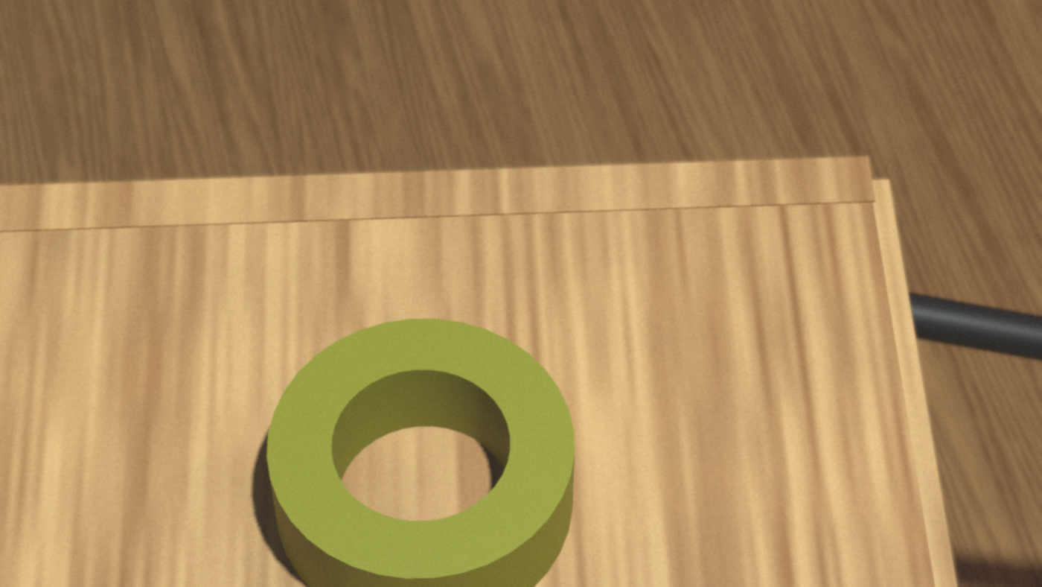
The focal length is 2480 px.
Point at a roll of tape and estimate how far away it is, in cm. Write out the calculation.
Pixel: (413, 393)
Endpoints: (267, 452), (574, 452)
Span in pixels = 574 - 267 = 307 px
Actual span: about 5.5 cm
Distance = focal length * actual span / span in pixels = 2480 * 5.5 / 307 = 44.4 cm
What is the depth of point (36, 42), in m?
1.04
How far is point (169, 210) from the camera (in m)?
0.50
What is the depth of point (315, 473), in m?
0.44
